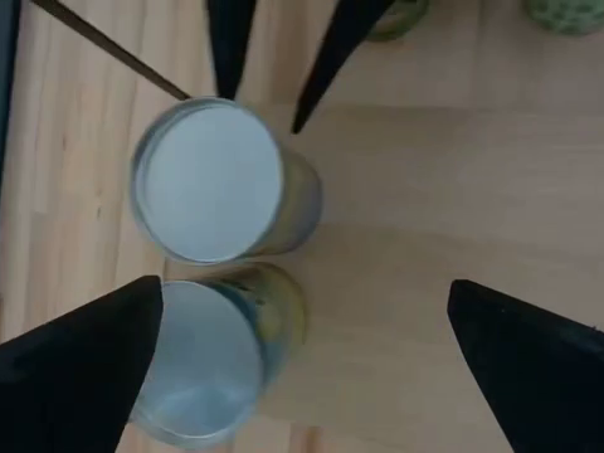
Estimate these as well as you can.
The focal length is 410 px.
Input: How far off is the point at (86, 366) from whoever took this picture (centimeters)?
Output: ~7 cm.
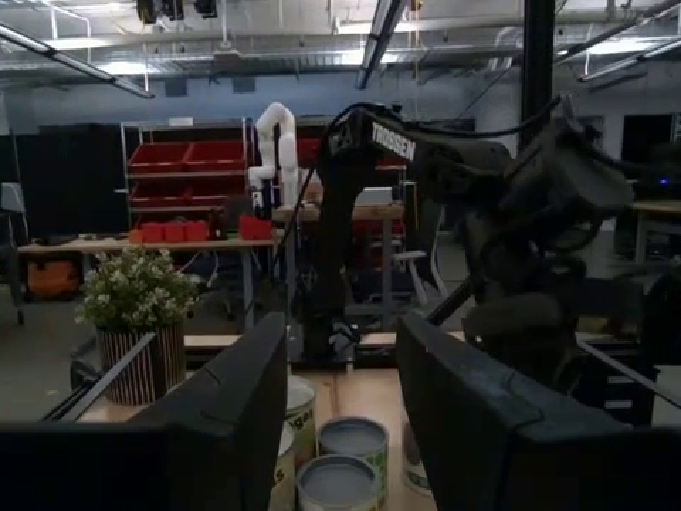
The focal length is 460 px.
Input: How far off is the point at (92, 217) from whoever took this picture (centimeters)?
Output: ~398 cm.
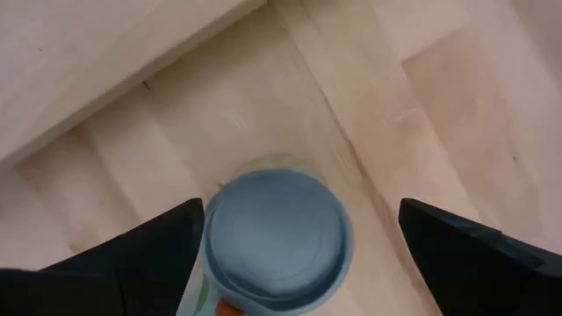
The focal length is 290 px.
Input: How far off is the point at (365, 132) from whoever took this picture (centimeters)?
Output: ~16 cm.
